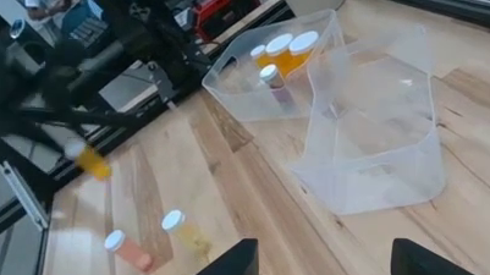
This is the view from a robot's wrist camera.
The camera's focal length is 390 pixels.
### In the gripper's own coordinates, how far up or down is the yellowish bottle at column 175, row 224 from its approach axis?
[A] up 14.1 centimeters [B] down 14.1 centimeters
B

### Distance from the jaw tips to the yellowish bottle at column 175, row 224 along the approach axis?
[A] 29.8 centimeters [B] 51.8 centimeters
A

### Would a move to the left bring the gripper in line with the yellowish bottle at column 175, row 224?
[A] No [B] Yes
B

